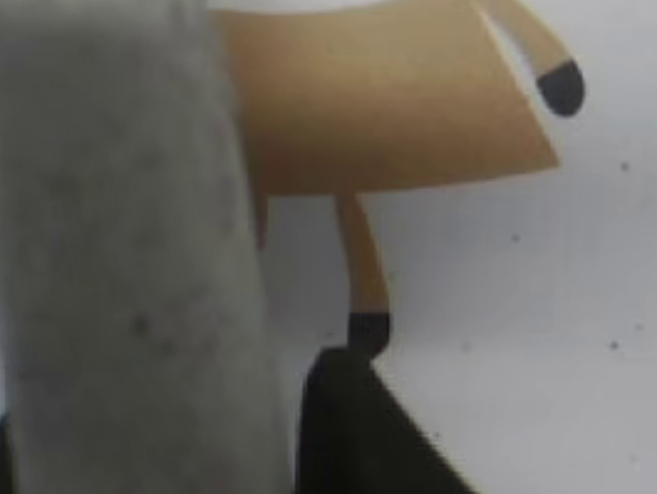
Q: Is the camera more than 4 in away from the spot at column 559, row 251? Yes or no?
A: Yes
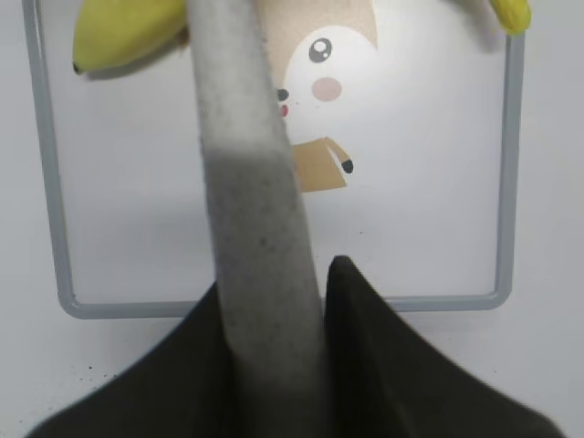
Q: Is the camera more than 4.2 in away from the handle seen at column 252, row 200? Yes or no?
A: No
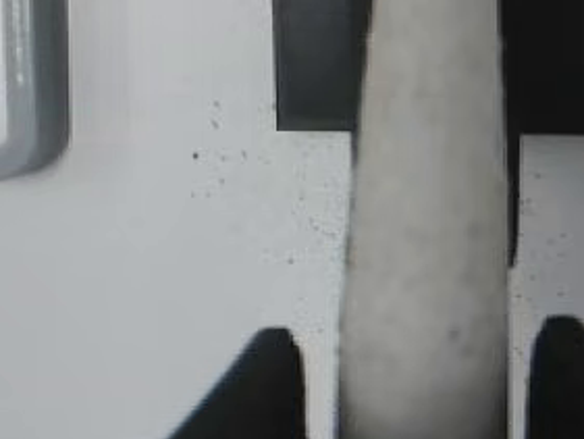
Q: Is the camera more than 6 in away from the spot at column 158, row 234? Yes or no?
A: Yes
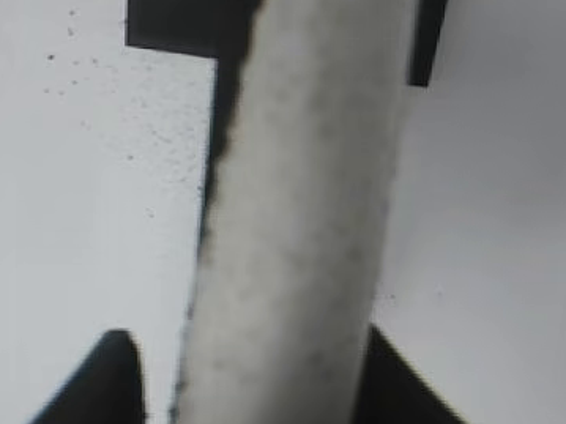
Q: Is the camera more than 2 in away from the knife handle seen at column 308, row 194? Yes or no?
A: Yes
